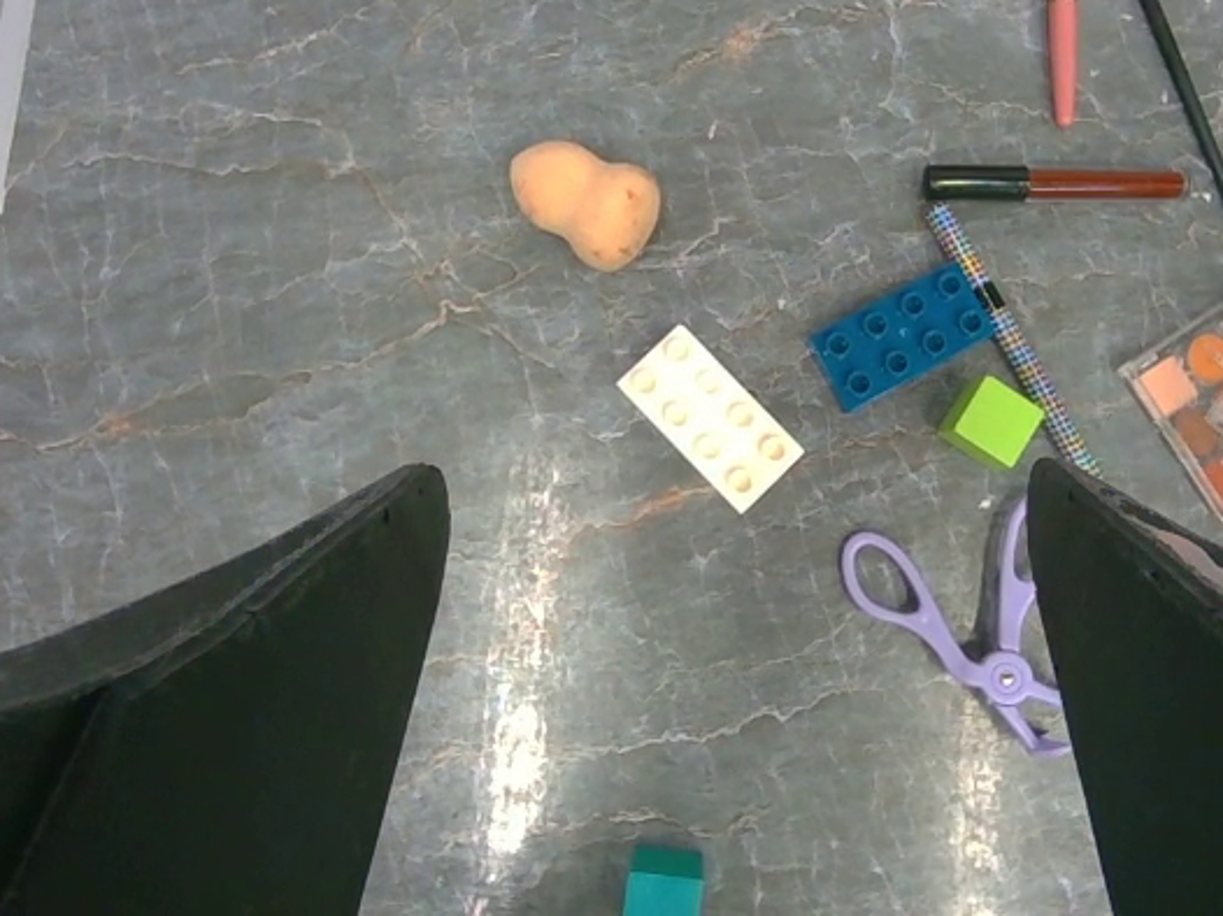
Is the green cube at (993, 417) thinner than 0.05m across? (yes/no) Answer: yes
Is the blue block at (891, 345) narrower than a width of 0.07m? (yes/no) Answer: yes
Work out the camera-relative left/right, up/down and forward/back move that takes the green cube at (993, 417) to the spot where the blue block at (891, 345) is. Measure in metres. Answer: 0.034m to the left, 0.026m up and 0.016m forward
